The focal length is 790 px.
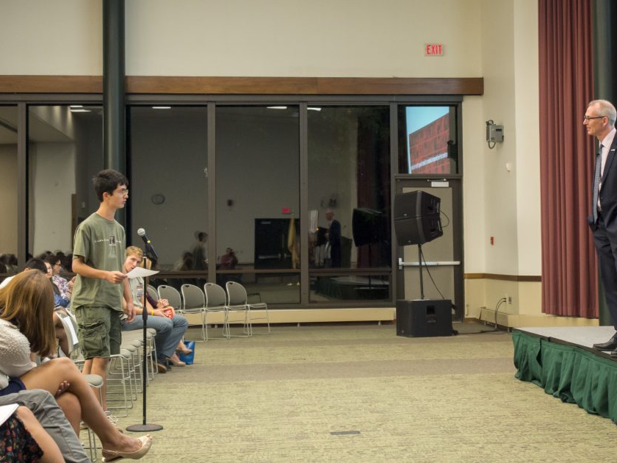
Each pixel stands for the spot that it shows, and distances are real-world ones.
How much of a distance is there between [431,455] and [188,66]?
783 cm

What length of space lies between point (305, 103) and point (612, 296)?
21.9 ft

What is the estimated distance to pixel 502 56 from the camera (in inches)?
390

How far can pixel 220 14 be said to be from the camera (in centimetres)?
1053

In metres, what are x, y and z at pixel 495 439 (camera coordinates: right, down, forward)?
(0.95, 1.06, 3.97)

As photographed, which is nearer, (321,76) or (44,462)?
(44,462)

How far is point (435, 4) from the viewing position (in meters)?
10.8

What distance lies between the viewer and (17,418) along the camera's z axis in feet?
7.78

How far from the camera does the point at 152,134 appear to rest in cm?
1098

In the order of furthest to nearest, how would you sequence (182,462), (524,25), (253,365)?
(524,25)
(253,365)
(182,462)

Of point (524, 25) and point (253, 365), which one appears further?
point (524, 25)

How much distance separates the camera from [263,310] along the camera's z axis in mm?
10583

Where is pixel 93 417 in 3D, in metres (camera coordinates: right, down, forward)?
(-0.83, 0.72, 3.05)

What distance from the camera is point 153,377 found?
246 inches

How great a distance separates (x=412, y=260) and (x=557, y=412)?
239 inches

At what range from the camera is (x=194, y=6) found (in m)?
10.5

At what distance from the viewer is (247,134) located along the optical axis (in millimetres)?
11037

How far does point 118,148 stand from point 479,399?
639 cm

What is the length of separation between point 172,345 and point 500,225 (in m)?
5.00

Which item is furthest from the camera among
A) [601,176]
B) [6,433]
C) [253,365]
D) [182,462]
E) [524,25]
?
[524,25]

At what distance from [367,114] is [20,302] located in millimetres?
8412

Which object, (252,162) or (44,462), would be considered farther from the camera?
(252,162)

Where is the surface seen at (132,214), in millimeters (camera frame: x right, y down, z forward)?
(-2391, -224, 10753)
